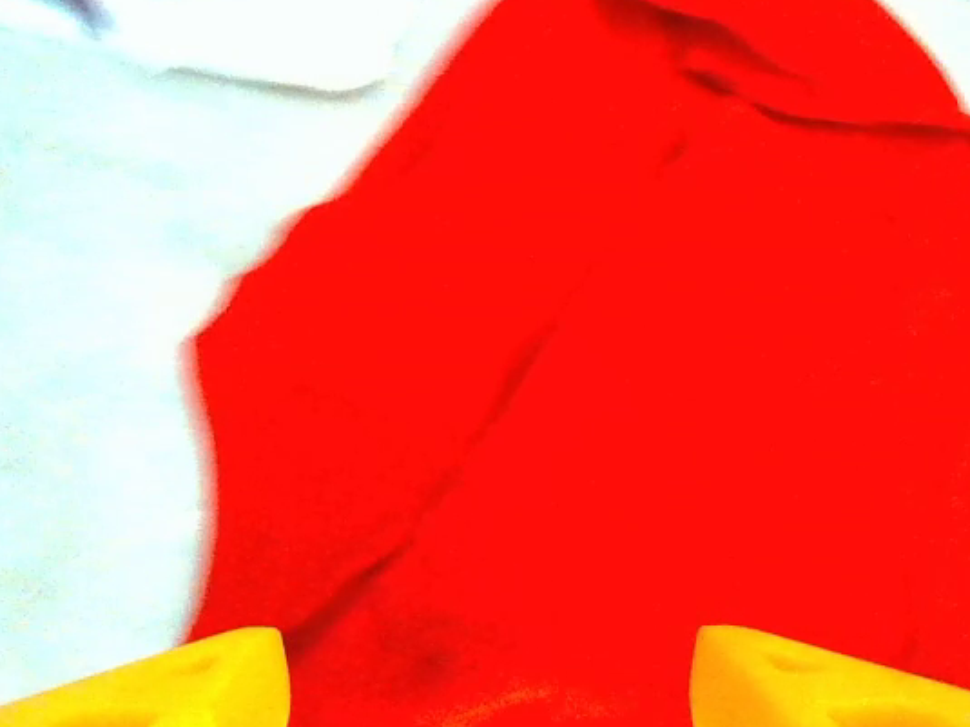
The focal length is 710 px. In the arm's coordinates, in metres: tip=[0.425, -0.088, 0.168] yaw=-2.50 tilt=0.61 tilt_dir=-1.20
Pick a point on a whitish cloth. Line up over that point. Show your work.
Whitish cloth: pixel (274, 22)
Going straight down, the gripper lands at: (402, 560)
Error right in the picture ≈ -0.045 m
Error up in the picture ≈ 0.172 m
Picture right, in the arm's axes = (cos(yaw), sin(yaw)) = (cos(-2.50), sin(-2.50)) = (-0.801, -0.598)
Picture up, in the arm's axes = (-sin(yaw), cos(yaw)) = (0.598, -0.801)
Move = error right · picture right + error up · picture up = -0.045 · (-0.801, -0.598) + 0.172 · (0.598, -0.801) = (0.139, -0.111) m
Goal = tip + move = (0.425, -0.088) + (0.139, -0.111) = (0.564, -0.199) m
Distance to move = √(0.139² + (-0.111)²) = 0.178 m
Already lined up (within 0.02 m)? 0.178 ≥ 0.02, so no
